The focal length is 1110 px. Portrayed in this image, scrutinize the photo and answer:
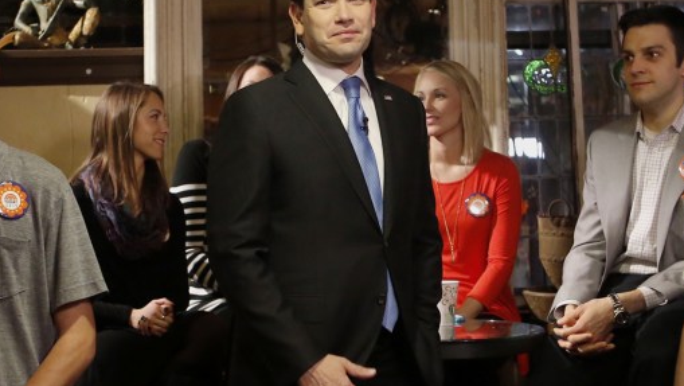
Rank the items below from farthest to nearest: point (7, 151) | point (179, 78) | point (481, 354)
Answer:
1. point (179, 78)
2. point (481, 354)
3. point (7, 151)

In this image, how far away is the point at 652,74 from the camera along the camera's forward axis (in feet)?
11.0

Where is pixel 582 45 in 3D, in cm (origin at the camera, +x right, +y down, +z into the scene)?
(118, -73, 552)

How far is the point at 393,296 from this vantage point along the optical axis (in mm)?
2410

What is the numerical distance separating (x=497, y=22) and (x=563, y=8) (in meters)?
0.47

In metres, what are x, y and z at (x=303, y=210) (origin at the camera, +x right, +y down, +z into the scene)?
(-0.08, 0.04, 2.37)

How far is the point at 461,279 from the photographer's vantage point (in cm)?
382

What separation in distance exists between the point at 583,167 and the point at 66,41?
2.52m

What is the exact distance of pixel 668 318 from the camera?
3.11m

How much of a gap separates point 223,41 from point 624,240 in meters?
2.41

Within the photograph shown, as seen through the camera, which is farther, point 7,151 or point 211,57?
point 211,57

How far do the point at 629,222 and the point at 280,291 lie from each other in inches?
56.2

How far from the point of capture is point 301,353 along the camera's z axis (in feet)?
7.41

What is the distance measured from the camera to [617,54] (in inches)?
215

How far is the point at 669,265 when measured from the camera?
3.20m

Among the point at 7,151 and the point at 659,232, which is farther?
the point at 659,232

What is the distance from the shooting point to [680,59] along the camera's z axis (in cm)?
337

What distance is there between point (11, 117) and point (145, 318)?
178cm

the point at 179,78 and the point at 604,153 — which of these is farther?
the point at 179,78

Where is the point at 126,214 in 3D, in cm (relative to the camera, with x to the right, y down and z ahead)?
(-73, 7, 376)

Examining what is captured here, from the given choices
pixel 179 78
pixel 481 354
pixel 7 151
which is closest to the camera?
pixel 7 151

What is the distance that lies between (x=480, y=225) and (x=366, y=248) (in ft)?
5.01

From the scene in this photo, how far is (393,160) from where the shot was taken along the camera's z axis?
2468 millimetres
